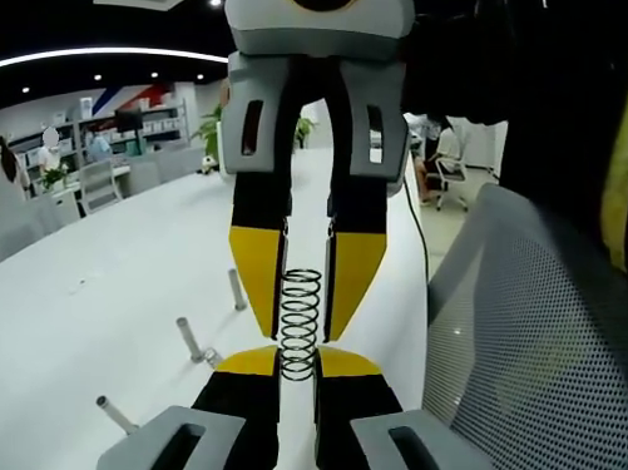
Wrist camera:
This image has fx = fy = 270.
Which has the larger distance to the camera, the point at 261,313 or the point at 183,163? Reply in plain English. It would be the point at 183,163.
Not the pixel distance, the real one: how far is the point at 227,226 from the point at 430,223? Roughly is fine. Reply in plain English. Approximately 239 cm.
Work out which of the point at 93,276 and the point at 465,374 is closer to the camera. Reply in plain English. The point at 465,374 sits closer.
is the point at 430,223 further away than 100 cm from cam Yes.
